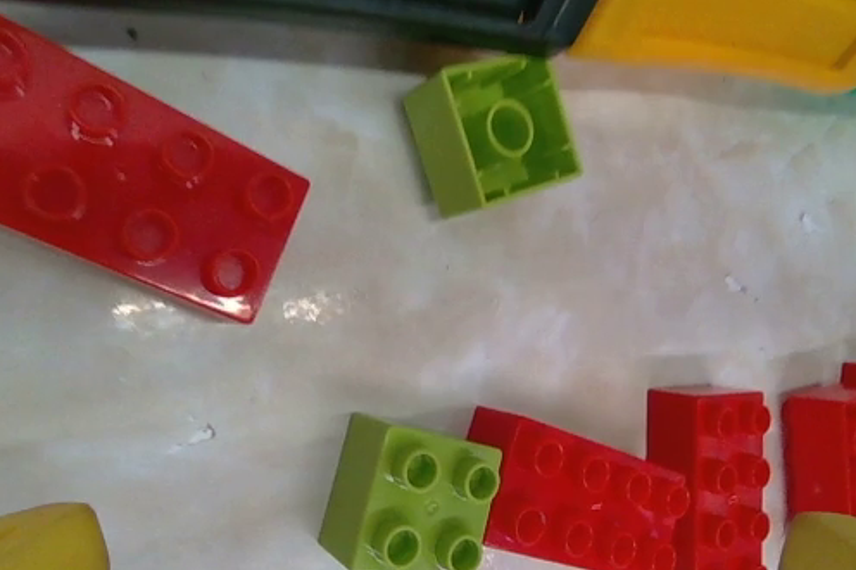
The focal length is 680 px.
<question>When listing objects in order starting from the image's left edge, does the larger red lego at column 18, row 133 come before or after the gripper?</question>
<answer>before</answer>
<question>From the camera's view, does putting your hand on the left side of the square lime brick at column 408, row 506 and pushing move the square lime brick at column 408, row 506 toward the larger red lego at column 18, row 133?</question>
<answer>no</answer>
